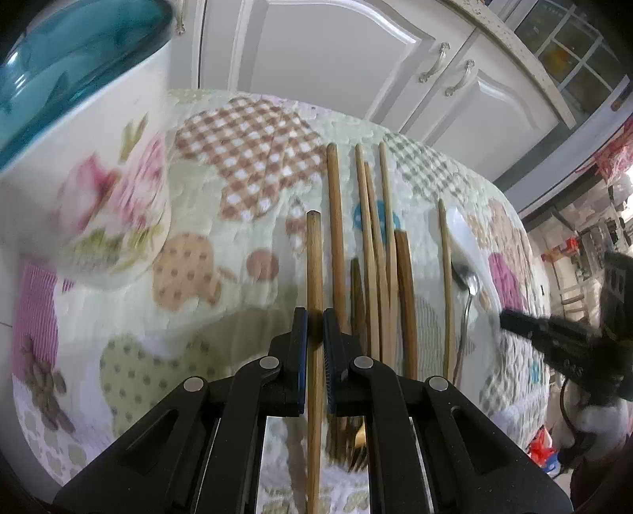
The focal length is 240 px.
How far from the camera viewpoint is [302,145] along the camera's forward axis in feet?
0.635

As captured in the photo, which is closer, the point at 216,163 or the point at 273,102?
the point at 216,163

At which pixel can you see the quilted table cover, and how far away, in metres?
(198, 222), 0.142 metres

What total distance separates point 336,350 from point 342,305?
0.061 meters

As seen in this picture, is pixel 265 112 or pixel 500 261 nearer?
pixel 265 112

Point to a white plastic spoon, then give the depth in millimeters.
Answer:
(467, 241), 214 millimeters

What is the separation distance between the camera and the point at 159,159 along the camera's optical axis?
8.3 cm

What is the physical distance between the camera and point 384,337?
0.474 feet

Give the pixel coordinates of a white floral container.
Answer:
(91,190)

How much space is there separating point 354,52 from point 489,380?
496 millimetres

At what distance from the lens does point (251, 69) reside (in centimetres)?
32.6

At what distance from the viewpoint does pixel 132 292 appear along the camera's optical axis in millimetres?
112

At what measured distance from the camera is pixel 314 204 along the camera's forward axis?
0.172m

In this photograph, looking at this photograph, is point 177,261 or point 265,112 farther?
point 265,112

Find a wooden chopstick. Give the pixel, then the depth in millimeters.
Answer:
(315, 269), 148 millimeters

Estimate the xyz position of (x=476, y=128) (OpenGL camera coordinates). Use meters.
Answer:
(0.407, 0.325, -0.445)

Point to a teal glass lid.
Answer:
[71, 51]

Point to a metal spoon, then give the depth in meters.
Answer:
(472,290), 0.190 meters

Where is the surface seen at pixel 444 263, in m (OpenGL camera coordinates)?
(0.114, -0.004, -0.190)

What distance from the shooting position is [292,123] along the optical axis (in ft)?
0.663

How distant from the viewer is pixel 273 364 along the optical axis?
75 mm

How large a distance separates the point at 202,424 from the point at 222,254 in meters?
0.102

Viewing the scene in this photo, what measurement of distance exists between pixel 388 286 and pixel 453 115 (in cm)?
51.0
